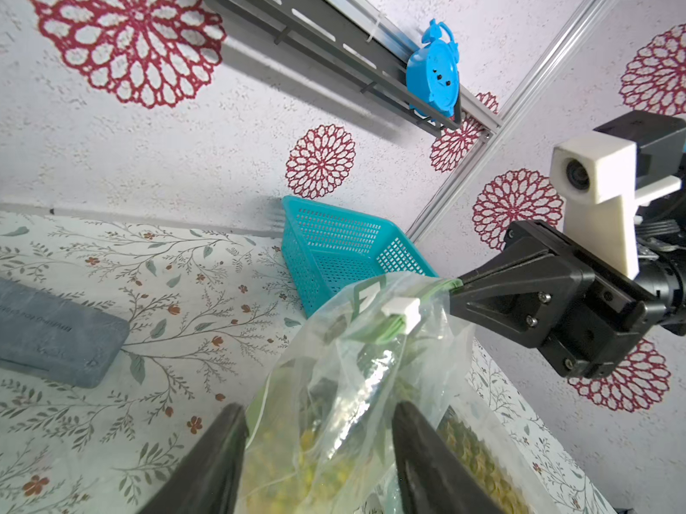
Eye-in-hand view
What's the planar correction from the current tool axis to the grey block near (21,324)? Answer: 29.7 centimeters left / 9.8 centimeters down.
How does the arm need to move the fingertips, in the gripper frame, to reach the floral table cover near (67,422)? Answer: 24.5 centimeters left / 17.0 centimeters down / 11.4 centimeters forward.
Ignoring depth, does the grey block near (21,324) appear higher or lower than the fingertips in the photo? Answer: Higher.
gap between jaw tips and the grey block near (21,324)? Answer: Roughly 35.2 centimeters.
